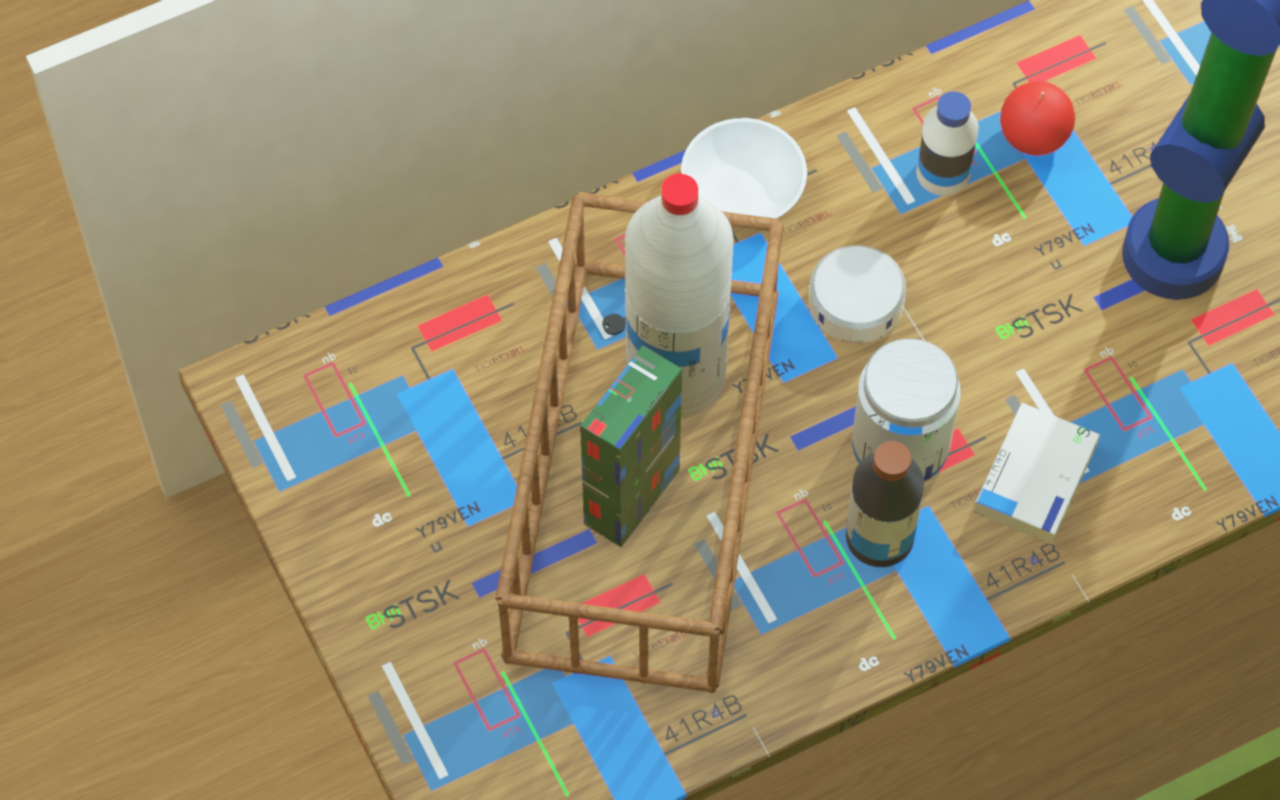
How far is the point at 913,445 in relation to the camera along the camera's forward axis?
2.605 m

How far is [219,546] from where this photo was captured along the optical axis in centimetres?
340.8

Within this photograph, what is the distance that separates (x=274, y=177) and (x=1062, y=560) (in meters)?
0.875

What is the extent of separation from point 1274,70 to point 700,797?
89.1cm

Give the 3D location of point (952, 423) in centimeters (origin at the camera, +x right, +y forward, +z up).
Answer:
(26.4, 261.6, -2.0)

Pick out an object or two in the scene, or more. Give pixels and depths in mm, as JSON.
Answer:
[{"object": "bowl", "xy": [747, 167], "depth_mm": 2827}, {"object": "box", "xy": [631, 446], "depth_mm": 2512}]

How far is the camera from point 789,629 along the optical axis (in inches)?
103.05

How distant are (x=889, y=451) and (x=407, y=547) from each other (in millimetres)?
430

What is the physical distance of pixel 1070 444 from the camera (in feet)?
8.773

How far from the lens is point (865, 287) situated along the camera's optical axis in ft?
8.964

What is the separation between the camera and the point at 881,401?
2580mm

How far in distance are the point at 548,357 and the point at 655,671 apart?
0.909ft

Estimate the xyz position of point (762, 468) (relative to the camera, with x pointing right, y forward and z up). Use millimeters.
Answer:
(106, 2688, -59)

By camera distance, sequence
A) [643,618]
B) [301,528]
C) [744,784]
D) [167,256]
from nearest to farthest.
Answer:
[643,618] < [301,528] < [167,256] < [744,784]

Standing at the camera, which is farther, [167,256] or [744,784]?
[744,784]

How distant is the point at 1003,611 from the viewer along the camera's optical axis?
2625mm

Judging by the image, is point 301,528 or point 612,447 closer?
point 612,447

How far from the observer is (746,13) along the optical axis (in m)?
3.172
